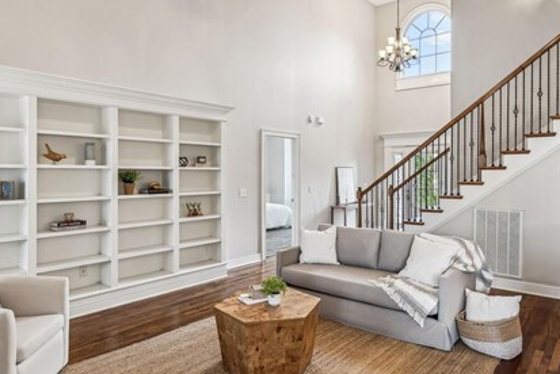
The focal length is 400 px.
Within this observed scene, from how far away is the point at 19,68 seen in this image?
403 centimetres

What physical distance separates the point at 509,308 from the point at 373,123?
6.64m

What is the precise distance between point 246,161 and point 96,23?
2683 millimetres

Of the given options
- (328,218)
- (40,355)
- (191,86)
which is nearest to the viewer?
(40,355)

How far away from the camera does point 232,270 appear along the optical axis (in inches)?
239

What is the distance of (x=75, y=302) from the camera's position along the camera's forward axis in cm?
425

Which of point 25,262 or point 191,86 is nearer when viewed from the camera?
point 25,262

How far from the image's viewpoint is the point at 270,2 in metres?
6.66

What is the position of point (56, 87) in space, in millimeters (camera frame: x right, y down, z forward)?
(-2149, -967, 4042)

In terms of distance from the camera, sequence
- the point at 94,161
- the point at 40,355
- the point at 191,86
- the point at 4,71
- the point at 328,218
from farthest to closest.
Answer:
the point at 328,218, the point at 191,86, the point at 94,161, the point at 4,71, the point at 40,355

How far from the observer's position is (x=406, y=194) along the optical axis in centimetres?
584

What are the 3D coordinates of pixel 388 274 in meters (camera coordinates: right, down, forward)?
(1.07, 0.85, 3.89)

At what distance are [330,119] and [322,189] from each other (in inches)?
55.2

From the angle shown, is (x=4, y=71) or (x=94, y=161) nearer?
(x=4, y=71)

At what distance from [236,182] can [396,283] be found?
334 cm

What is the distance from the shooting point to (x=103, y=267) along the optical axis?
4.71 meters

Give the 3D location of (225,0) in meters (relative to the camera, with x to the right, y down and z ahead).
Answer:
(-0.78, -2.75, 5.96)

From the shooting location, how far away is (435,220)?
17.0 ft

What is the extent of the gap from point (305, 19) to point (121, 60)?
3.77 m

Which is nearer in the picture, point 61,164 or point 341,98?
point 61,164

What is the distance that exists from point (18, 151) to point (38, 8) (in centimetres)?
146

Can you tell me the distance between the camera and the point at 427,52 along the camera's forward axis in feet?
28.0

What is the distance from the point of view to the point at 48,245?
4383 mm
